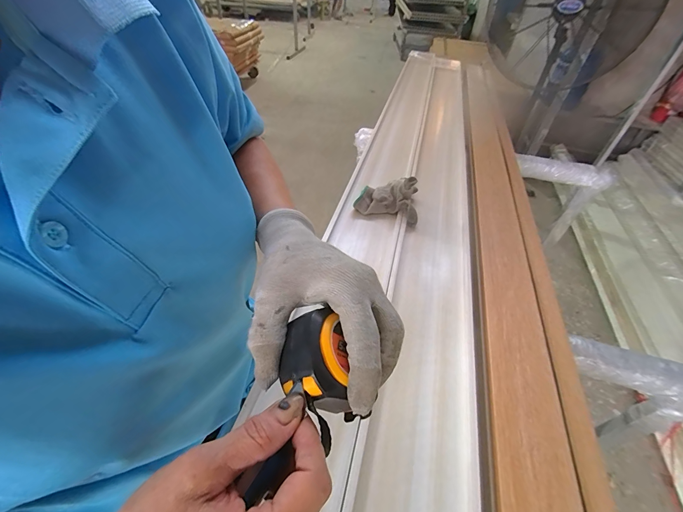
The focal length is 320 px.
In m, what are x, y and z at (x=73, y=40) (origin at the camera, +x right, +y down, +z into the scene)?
(-0.100, -0.081, 0.120)

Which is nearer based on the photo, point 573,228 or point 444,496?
point 444,496

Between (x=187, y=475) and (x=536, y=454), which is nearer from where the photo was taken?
(x=187, y=475)

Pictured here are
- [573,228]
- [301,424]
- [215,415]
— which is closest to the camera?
[301,424]

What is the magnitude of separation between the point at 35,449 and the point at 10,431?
0.67 inches

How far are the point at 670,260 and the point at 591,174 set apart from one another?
2.582ft

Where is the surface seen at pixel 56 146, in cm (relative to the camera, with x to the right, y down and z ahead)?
(-10.8, -4.1, 12.2)

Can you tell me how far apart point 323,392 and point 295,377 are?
0.063 feet

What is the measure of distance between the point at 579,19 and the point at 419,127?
1.33m

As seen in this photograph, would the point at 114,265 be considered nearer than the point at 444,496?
Yes

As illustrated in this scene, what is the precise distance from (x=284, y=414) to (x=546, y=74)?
7.859 feet

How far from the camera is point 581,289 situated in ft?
5.15

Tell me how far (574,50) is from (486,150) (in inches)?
60.79

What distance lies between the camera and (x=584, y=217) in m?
1.75

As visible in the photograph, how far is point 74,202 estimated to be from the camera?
152mm

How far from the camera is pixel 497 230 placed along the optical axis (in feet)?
2.03

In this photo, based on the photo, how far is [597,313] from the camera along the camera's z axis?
4.757 feet

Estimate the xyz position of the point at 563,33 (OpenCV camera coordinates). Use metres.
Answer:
(1.161, -1.168, 1.684)

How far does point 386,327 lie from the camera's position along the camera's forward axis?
0.723ft

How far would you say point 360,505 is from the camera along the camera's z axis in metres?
0.30

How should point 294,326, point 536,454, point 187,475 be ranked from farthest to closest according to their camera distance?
point 536,454 → point 294,326 → point 187,475

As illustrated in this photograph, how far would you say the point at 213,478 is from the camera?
0.516ft

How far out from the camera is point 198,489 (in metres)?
0.15
